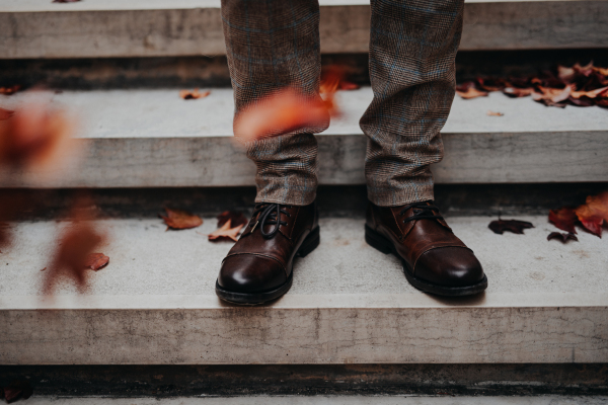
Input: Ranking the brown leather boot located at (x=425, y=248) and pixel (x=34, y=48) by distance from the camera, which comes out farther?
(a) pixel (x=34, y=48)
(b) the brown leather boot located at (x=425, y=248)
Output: (a) pixel (x=34, y=48)
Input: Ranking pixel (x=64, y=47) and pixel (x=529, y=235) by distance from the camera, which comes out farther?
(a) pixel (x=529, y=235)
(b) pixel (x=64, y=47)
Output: (b) pixel (x=64, y=47)
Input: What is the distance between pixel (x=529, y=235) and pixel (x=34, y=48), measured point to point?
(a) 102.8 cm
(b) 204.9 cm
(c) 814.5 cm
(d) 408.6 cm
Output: (a) 102.8 cm
